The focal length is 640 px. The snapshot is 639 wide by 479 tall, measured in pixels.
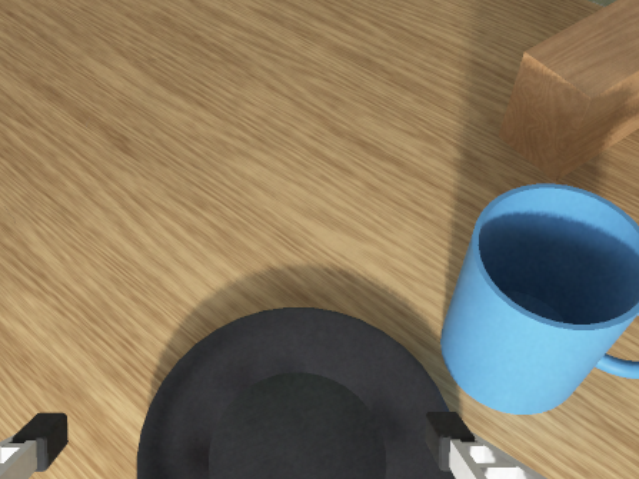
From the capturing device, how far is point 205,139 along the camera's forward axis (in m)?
0.52

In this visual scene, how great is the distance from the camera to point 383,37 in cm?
59.0

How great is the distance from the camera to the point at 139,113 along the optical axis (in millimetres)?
540

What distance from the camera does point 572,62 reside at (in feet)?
1.46

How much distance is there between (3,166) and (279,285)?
25.5 cm

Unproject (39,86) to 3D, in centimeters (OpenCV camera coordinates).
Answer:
(-25.2, -13.7, 56.1)

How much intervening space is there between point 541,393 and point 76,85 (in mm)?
451

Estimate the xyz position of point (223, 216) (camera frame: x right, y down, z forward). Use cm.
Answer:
(-7.2, -1.7, 47.7)

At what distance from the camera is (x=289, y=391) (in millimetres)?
396

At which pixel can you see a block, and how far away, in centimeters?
[598, 82], 43.2 centimeters

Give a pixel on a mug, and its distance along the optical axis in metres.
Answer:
[556, 279], 0.406 metres

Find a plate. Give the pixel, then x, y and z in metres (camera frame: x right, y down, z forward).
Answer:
(295, 451), at (-0.014, 0.123, 0.375)

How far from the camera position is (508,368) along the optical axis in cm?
34.9

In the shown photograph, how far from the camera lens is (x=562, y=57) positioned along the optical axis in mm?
446

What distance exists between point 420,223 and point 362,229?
0.04 m

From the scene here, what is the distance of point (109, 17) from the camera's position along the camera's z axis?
0.62 meters

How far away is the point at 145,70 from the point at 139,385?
0.30 metres
